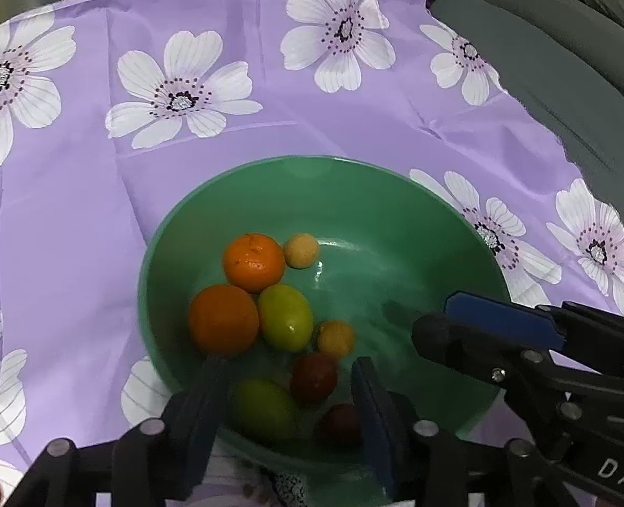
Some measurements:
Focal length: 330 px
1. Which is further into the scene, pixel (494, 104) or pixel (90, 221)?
pixel (494, 104)
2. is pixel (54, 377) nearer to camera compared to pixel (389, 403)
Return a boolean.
false
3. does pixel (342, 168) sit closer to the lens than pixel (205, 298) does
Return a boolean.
false
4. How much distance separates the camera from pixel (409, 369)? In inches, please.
8 inches
